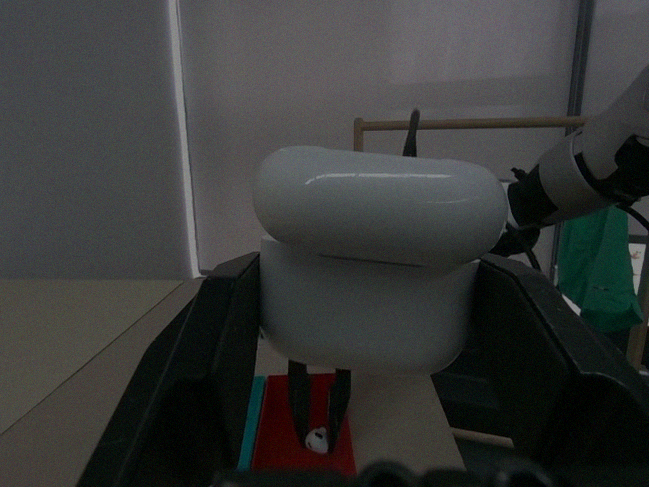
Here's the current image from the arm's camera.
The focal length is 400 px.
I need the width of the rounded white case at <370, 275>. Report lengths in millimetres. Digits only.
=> 50
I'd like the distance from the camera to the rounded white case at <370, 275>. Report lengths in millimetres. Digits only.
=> 90
